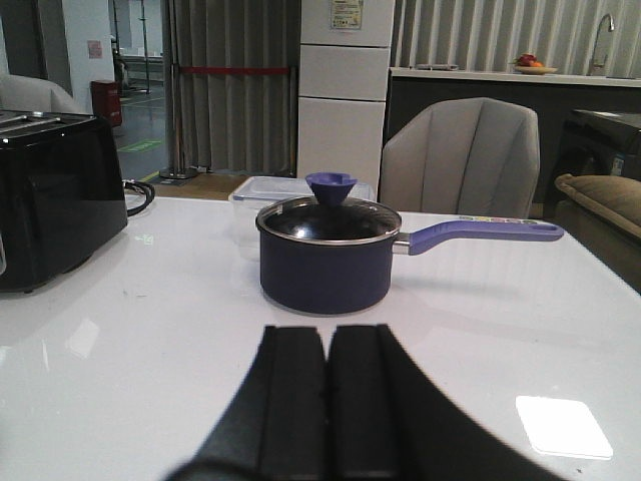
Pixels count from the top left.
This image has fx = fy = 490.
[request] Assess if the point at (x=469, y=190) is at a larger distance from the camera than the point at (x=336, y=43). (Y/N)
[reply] N
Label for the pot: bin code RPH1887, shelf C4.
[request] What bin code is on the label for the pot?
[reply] The bin code for the pot is RPH1887.
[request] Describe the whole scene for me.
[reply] A dark pot with a lid and a long purple handle sits on a glossy white table, with a clear plastic container behind it and a black appliance to the left. Behind the table are a grey chair, a white cabinet or fridge, grey curtains and a counter with a plate of fruit. Dark gripper fingers reach in from the bottom of the picture.
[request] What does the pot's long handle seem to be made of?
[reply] Probably plastic
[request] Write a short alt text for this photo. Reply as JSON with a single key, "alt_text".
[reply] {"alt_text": "A dark blue pot with a lid and a purple handle on a white table, with a grey chair and curtains behind it."}
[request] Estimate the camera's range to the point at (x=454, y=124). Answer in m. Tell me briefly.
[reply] Roughly 1.580 m.
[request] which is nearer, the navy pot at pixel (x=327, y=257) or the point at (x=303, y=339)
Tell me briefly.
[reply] The point at (x=303, y=339), it seems.
